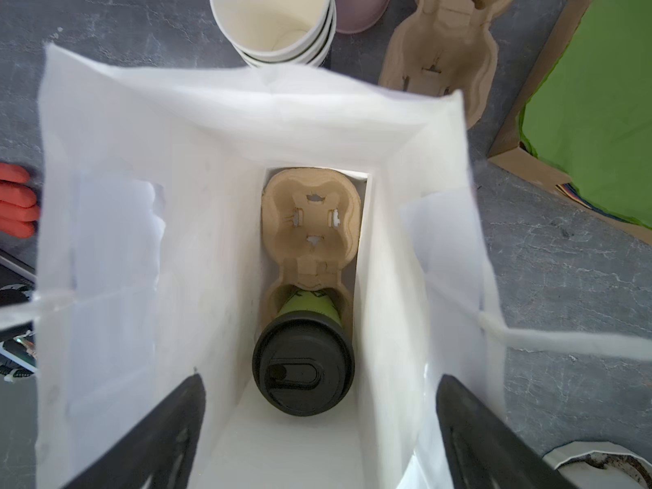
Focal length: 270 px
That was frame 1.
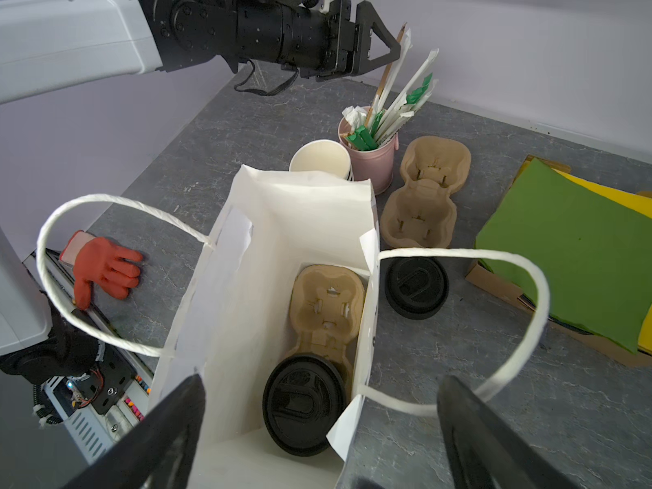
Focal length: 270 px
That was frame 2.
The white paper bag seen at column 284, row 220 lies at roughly 306 millimeters from the camera.
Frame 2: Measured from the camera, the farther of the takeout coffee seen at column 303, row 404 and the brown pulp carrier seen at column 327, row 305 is the brown pulp carrier.
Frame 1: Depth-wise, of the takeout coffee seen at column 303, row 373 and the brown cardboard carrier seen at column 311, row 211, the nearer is the takeout coffee.
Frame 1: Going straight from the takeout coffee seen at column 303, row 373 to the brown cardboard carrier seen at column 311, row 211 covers 168 millimeters.
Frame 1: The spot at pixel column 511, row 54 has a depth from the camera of 308 millimeters.
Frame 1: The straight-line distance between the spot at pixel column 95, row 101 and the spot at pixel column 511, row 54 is 393 millimeters.
